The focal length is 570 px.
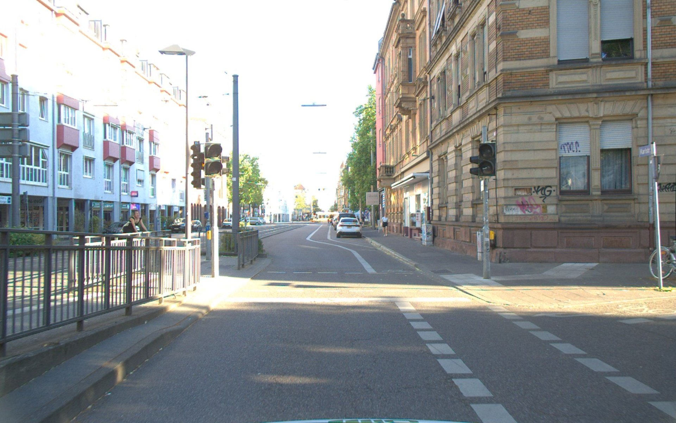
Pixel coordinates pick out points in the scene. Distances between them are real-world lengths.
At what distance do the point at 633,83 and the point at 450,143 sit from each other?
9.45 meters

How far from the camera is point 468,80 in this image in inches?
846

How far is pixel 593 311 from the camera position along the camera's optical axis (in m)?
8.71

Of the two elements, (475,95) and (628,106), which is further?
(475,95)

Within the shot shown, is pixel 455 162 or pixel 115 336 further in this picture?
pixel 455 162

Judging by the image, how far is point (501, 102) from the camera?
1717 cm

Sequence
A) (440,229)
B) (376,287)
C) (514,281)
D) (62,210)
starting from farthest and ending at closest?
(62,210)
(440,229)
(514,281)
(376,287)

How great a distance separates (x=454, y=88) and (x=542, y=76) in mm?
6946

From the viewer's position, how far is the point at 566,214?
16.9m

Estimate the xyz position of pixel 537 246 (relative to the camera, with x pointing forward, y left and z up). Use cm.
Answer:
(1688, -577, -109)

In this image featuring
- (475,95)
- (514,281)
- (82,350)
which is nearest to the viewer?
(82,350)

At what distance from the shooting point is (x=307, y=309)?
9.15 m

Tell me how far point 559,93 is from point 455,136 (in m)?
7.13

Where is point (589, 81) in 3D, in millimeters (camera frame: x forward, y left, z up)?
(16565, -7157, 3497)

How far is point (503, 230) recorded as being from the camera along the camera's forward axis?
56.2ft

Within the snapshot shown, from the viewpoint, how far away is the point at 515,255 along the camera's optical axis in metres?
16.9

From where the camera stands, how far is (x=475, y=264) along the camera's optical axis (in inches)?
660

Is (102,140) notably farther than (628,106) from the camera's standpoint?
Yes

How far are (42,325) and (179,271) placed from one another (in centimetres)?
456

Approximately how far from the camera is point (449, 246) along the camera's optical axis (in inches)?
957

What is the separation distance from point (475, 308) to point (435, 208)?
63.7 feet

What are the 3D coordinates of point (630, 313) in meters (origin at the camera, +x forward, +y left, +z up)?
(8.53, -4.31, -1.51)

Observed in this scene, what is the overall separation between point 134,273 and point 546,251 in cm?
1280
